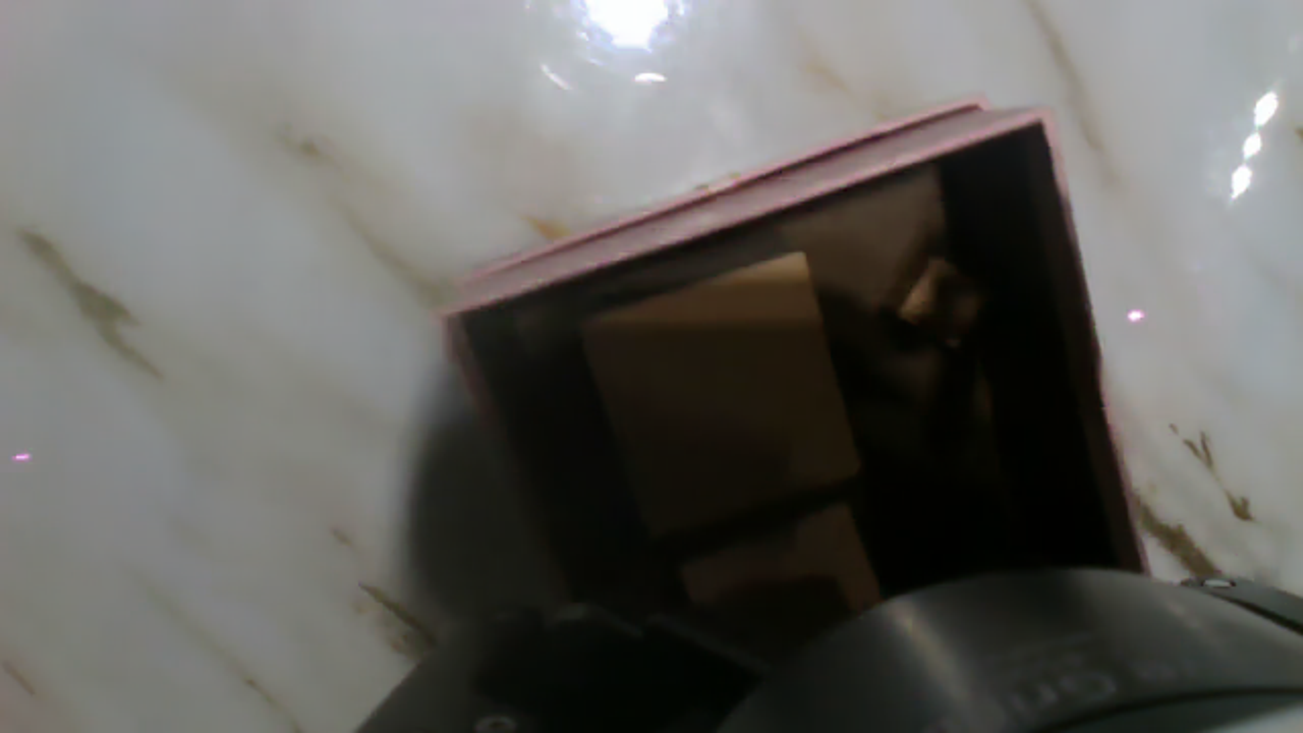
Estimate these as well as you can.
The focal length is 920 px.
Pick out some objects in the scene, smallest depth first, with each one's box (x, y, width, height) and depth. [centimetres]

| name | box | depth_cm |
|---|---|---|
| brown cardboard piece | [584, 255, 275, 280] | 22.8 |
| pink box | [444, 102, 702, 507] | 30.2 |

